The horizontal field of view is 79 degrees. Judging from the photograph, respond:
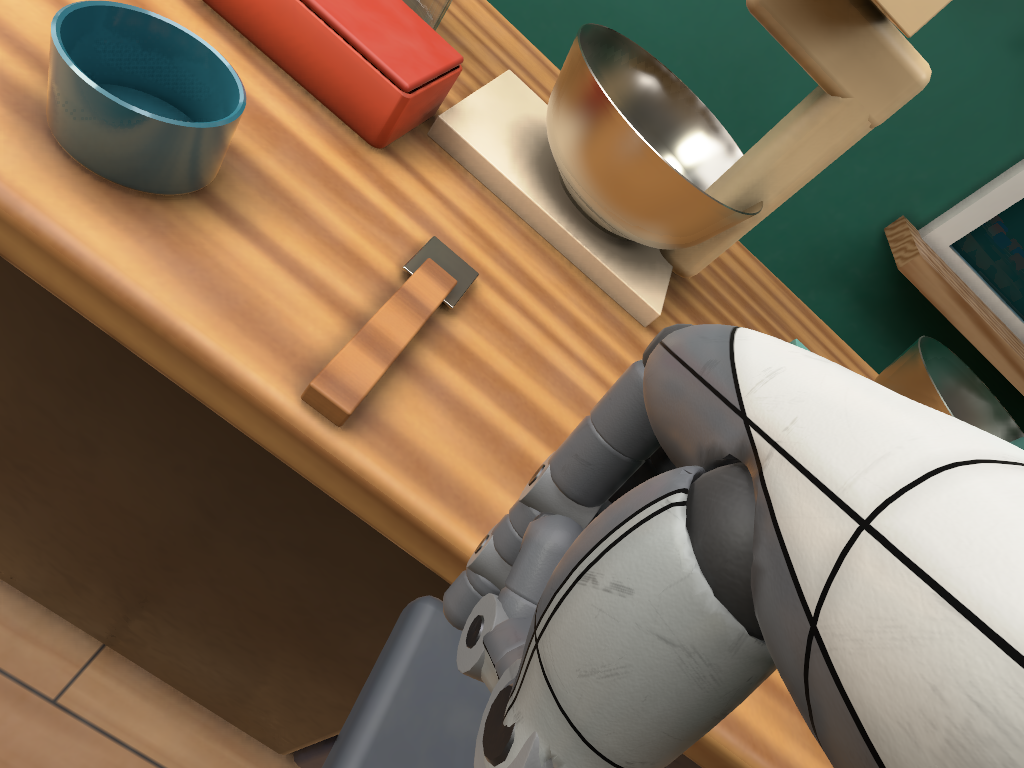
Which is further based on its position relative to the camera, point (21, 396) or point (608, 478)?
point (21, 396)

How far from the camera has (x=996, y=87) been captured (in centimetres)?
185.0

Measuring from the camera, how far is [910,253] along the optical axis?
1941 millimetres

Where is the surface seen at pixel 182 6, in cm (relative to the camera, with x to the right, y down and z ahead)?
(-26.6, -30.5, 49.8)

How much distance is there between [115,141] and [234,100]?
8.1cm

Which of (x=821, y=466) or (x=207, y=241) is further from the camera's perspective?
(x=207, y=241)

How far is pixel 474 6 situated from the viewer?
2.858 feet

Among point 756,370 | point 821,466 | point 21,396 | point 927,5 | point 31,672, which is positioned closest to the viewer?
point 821,466

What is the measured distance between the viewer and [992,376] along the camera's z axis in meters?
2.364

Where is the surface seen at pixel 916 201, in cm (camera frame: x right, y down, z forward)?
(137.4, -62.0, 209.5)

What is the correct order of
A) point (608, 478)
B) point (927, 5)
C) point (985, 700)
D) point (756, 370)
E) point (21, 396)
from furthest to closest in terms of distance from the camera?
1. point (21, 396)
2. point (927, 5)
3. point (608, 478)
4. point (756, 370)
5. point (985, 700)

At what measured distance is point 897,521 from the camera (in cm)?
6.1

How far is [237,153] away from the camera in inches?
17.58

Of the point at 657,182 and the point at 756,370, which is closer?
the point at 756,370

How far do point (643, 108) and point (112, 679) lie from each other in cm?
113.8

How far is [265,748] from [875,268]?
237.5 centimetres

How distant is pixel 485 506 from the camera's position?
0.408m

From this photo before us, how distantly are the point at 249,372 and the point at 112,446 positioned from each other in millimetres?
327

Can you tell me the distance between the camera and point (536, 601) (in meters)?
0.136

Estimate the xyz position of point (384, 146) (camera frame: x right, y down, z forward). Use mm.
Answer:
(-114, -211, 549)

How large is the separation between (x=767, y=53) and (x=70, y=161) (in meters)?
2.154

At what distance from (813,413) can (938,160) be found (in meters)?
2.460

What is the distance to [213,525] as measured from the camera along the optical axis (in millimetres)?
617
